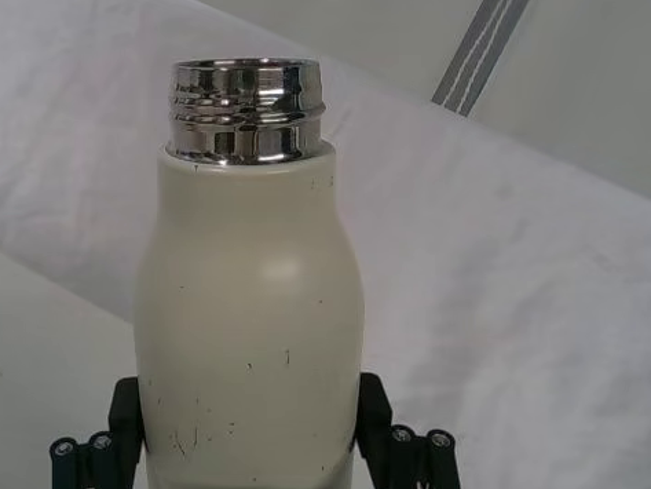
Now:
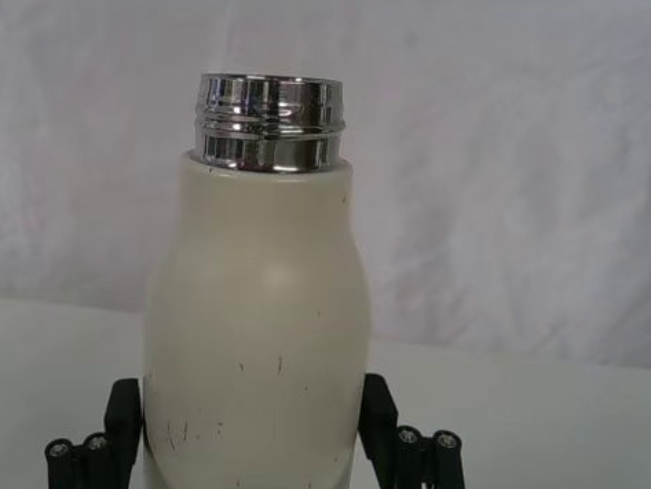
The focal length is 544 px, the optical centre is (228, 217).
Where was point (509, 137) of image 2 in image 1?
[561, 310]
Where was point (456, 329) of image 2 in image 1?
hidden
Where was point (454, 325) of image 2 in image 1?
hidden
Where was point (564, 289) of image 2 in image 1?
[560, 471]
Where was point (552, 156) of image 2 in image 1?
[594, 343]
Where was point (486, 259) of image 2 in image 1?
[497, 414]
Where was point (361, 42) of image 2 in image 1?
[459, 172]
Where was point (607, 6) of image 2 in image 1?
out of view
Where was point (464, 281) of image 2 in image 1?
[469, 426]
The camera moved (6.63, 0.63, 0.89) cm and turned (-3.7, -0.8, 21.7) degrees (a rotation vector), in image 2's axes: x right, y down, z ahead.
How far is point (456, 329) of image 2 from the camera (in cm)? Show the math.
Same point in image 1: hidden, so can't triangulate
Depth by eye ~ 53.0 cm
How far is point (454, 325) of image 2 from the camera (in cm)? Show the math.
Same point in image 1: hidden, so can't triangulate
Depth by eye ~ 52.9 cm
